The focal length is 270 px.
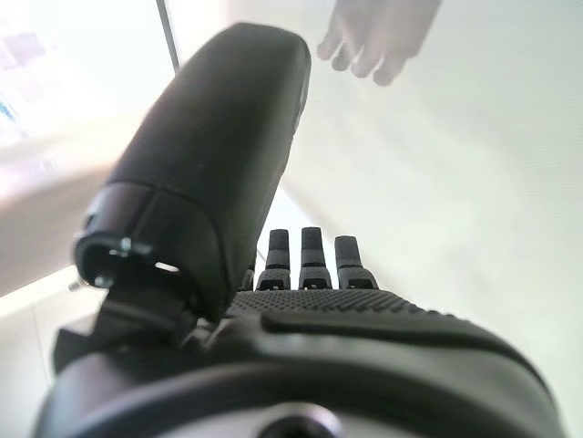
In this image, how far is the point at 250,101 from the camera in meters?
0.068

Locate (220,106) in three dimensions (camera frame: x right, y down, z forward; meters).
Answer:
(-0.011, -0.026, 0.064)

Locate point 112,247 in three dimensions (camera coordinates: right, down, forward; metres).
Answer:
(-0.027, 0.005, 0.048)

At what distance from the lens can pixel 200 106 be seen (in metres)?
0.063

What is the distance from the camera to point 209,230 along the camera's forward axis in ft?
0.177

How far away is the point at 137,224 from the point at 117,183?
1.1 cm

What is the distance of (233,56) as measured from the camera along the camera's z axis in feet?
0.245

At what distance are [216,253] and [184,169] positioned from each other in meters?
0.018

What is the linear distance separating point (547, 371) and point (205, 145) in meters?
0.446

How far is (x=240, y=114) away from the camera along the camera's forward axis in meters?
0.065

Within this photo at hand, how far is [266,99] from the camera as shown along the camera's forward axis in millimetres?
71

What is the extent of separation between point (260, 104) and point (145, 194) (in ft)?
0.120

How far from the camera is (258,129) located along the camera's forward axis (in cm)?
6.7

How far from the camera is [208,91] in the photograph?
0.216ft

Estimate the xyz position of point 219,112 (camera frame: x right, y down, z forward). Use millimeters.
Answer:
(-11, -24, 63)

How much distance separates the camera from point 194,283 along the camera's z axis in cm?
5.2
